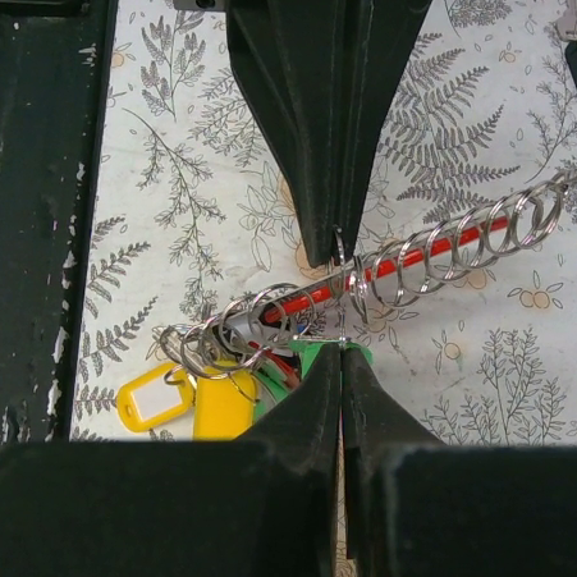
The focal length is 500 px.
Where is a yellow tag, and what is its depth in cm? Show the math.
Pixel: (149, 403)
Edge pixels: (142, 374), (165, 421)
Apparent size = √((165 − 142)² + (421 − 374)²) = 52 px
Real size ≈ 2.3 cm
Distance from the camera = focal length × real size / apparent size = 500 × 2.3 / 52 = 22.1 cm
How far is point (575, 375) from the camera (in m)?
0.253
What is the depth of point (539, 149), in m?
0.296
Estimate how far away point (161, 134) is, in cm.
27.0
